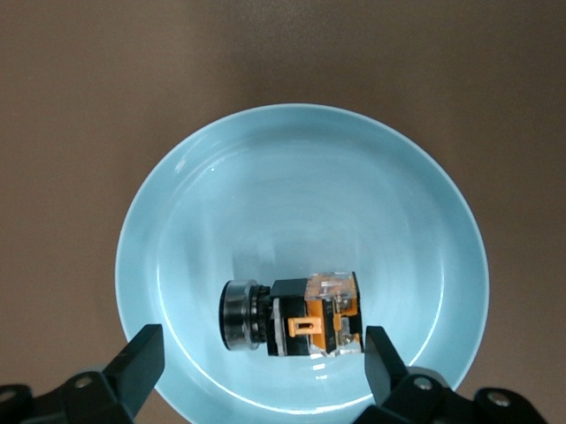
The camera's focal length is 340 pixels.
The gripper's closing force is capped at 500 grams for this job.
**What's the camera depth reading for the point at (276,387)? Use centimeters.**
19.1 centimetres

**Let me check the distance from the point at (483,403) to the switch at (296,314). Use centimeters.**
7.8 centimetres

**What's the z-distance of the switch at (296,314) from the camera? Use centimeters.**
15.4 centimetres

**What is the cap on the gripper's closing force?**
The closing force is capped at 500 grams.

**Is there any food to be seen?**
No, there's no food.

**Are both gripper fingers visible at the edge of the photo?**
Yes, both black fingers can be seen along the bottom edge.

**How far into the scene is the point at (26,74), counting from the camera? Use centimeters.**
18.9 centimetres

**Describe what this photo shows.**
A round light blue dish sits on a plain brown surface. In it lies a switch-like part with a black round end and a block of orange, black and clear plastic. Two black gripper fingers reach in from the bottom.

